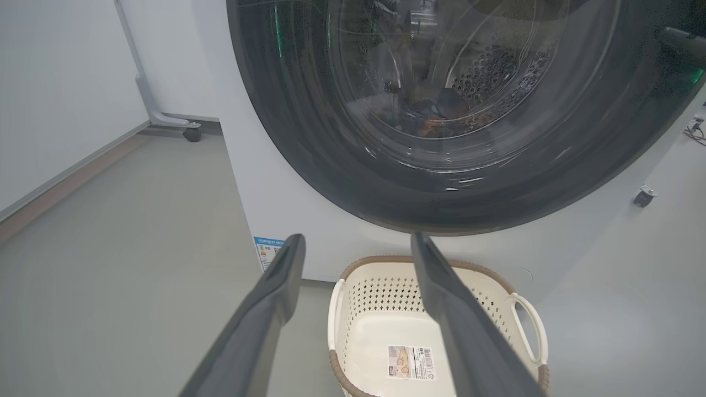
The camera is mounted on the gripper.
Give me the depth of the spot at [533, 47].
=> around 0.275 m
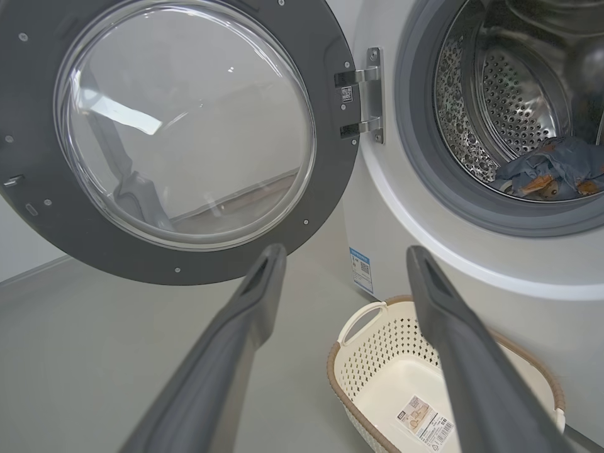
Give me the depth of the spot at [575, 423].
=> around 0.388 m
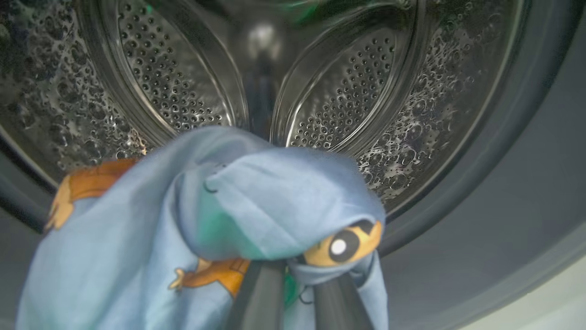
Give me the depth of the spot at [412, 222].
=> around 0.195 m
